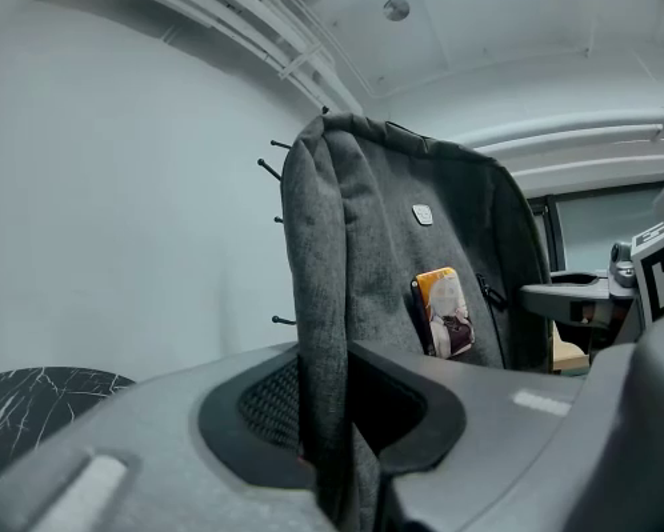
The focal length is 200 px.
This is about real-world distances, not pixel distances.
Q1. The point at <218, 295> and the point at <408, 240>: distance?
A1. Looks like 1.128 m.

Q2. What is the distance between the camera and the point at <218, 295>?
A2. That's 1.025 m.

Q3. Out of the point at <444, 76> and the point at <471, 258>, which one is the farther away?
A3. Looks like the point at <444, 76>.

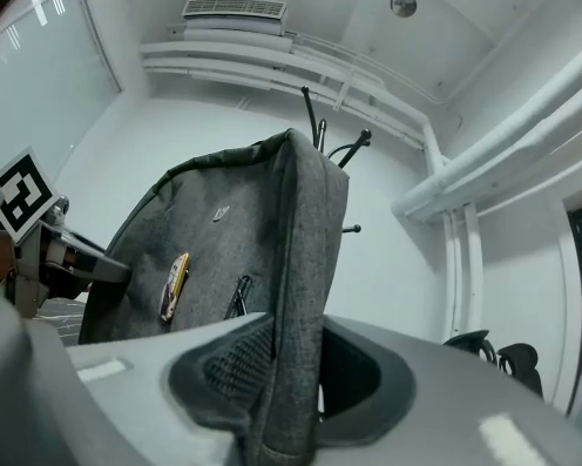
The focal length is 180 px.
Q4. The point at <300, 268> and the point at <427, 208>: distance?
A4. Looks like 1.579 m.

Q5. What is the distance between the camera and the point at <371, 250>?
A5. That's 1.254 m.

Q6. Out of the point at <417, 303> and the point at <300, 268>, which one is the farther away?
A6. Looks like the point at <417, 303>.

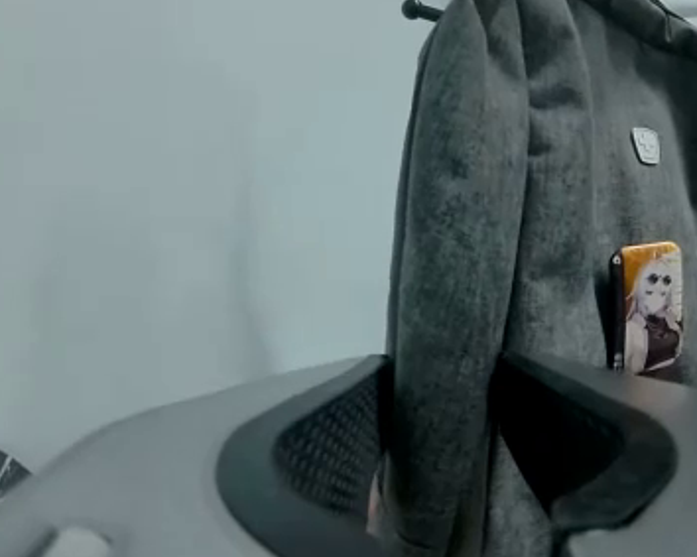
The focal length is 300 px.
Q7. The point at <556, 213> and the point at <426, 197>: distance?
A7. Looks like 0.053 m.

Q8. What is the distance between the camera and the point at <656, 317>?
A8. That's 0.099 m.

